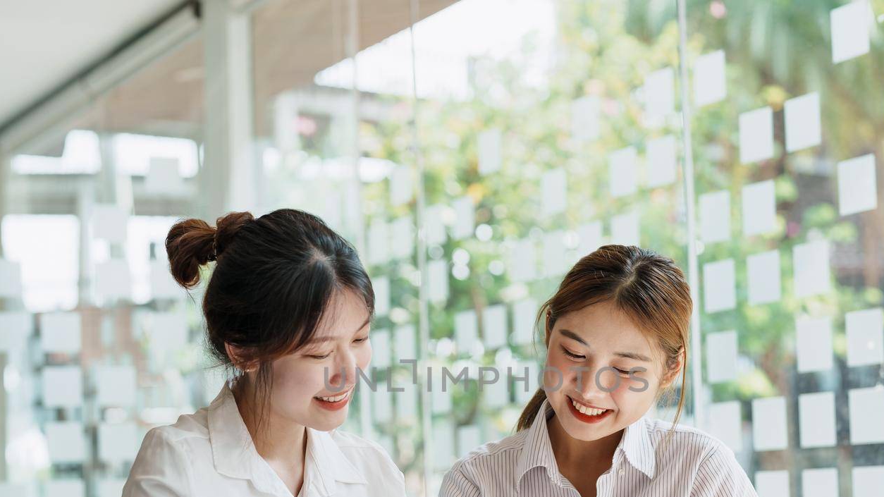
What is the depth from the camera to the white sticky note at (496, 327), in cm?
349.6
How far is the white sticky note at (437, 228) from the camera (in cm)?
375.0
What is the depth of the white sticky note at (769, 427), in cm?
256.1
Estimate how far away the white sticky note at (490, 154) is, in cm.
357.2
